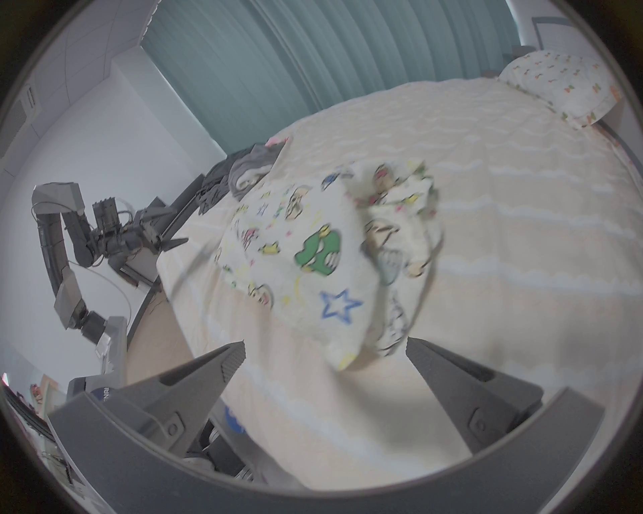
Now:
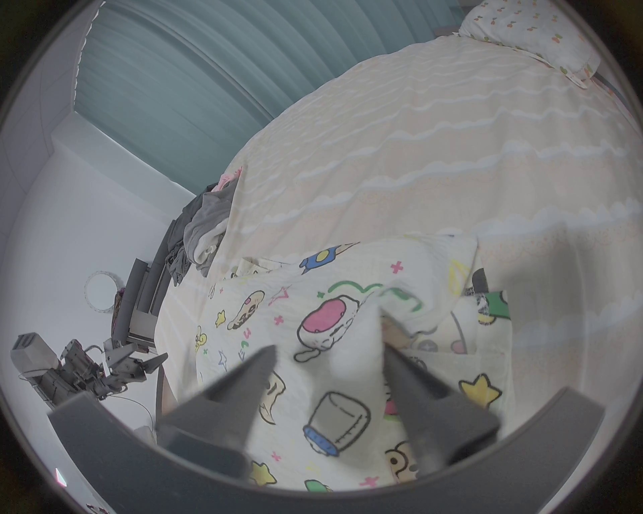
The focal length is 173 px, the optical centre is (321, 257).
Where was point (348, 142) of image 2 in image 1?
[376, 130]
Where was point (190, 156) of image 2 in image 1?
[237, 121]
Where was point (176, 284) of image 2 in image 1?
[200, 213]
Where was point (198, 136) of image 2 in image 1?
[250, 105]
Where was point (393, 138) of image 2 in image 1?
[404, 131]
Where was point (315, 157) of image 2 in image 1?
[352, 135]
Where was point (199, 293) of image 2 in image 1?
[230, 210]
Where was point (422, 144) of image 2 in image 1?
[418, 135]
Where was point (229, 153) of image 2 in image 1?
[273, 129]
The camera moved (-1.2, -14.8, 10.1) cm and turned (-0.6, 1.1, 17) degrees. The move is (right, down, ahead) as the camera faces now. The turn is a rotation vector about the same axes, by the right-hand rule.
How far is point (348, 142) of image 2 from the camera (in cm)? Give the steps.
Same point in image 1: (376, 130)
Lens distortion: too large to triangulate
Depth ~ 24.8 cm
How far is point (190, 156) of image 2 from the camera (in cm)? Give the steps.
Same point in image 1: (237, 121)
Lens distortion: too large to triangulate
Depth ~ 144.3 cm
